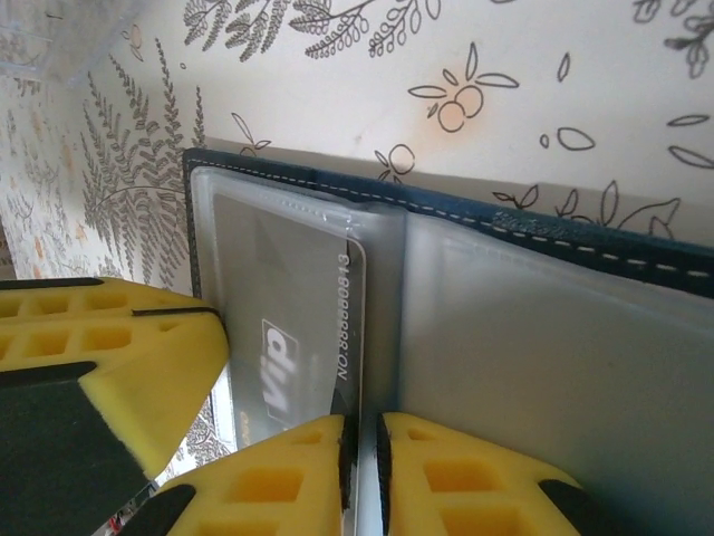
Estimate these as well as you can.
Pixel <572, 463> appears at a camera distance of 67 mm.
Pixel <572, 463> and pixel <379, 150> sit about 63 mm from each other.
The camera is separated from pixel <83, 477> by 97 mm.
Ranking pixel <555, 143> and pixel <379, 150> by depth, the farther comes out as pixel <379, 150>.
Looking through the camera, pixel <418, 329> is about 81 mm away.
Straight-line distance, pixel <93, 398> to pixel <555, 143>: 101 mm.
